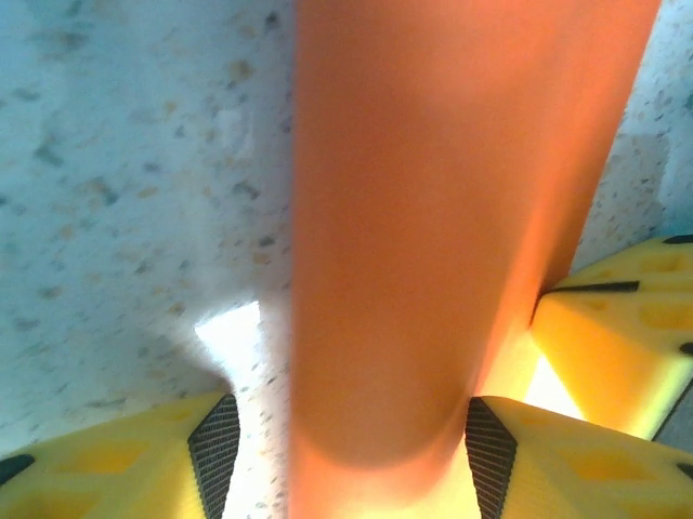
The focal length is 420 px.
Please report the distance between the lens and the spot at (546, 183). ~9.1cm
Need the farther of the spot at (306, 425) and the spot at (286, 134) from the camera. The spot at (306, 425)
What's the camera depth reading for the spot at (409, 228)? ~7.7cm
